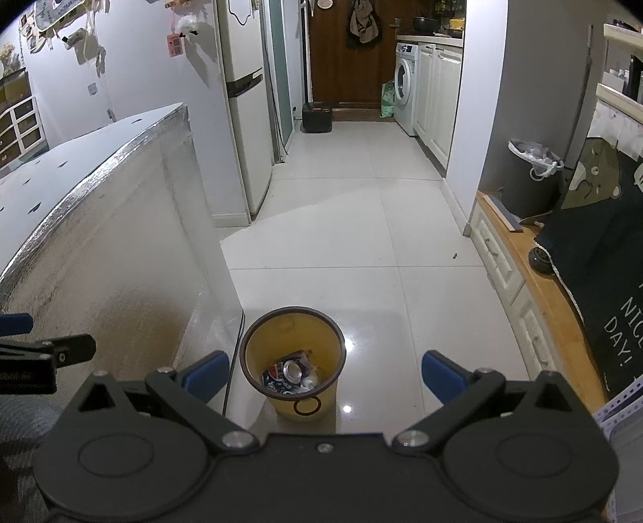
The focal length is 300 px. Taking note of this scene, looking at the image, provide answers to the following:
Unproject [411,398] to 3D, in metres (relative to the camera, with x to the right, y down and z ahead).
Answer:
(0.251, 0.365, 0.836)

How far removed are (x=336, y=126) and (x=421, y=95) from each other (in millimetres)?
900

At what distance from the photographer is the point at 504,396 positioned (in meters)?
0.074

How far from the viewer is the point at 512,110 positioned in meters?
0.888

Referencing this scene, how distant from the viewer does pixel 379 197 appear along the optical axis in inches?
62.96

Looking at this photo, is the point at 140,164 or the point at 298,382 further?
the point at 298,382

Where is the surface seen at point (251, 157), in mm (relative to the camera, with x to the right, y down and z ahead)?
(-379, -591, 1333)

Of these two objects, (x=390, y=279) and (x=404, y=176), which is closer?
(x=390, y=279)

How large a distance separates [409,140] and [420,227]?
1277mm

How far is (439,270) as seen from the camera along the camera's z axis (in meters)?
1.202

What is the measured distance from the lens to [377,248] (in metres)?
1.303

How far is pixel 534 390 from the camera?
0.066 meters

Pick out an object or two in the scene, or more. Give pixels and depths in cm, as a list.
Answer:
- fridge (245, 121): 117.9 cm
- can (292, 371): 77.0 cm

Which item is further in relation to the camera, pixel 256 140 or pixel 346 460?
pixel 256 140

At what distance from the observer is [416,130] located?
2122mm

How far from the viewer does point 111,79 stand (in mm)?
824

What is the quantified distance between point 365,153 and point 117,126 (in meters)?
1.818

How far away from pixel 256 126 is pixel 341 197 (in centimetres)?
60.9
